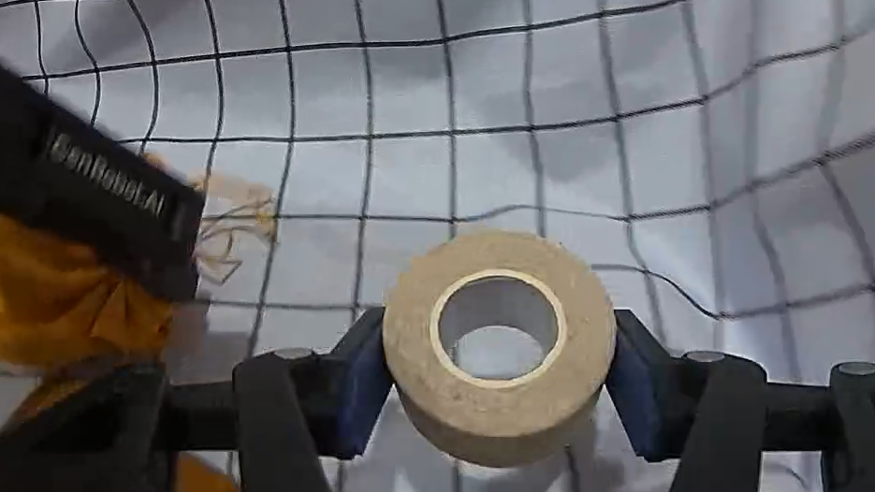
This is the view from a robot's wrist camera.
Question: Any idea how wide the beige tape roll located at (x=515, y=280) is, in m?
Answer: 0.040 m.

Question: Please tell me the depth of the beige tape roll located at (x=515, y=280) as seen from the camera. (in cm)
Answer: 12.9 cm.

